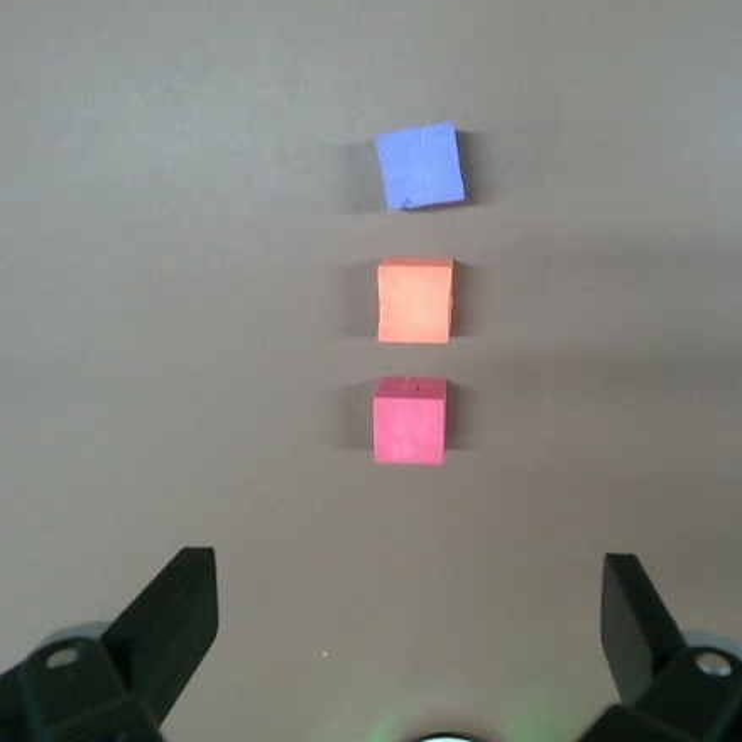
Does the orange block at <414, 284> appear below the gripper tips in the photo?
no
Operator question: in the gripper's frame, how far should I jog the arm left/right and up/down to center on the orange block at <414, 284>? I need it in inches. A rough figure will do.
left 1 inch, up 3 inches
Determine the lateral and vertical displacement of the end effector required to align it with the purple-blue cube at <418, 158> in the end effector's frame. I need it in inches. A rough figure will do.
left 1 inch; up 7 inches
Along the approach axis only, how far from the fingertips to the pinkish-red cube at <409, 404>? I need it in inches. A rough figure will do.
approximately 15 inches
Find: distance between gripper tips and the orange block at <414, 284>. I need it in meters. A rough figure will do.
approximately 0.38 meters
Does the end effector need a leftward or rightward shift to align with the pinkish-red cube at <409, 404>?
left
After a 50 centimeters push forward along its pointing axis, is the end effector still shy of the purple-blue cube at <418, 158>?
no
